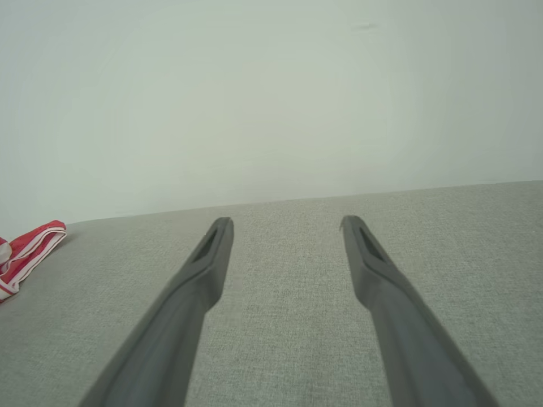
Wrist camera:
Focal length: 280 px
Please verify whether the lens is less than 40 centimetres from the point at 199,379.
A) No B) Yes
B
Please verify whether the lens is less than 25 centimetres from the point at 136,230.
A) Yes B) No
B
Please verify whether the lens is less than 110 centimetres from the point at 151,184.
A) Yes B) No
A
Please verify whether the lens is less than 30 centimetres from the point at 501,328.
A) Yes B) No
A
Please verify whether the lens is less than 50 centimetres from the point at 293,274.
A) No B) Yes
B
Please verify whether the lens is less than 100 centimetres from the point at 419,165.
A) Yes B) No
A
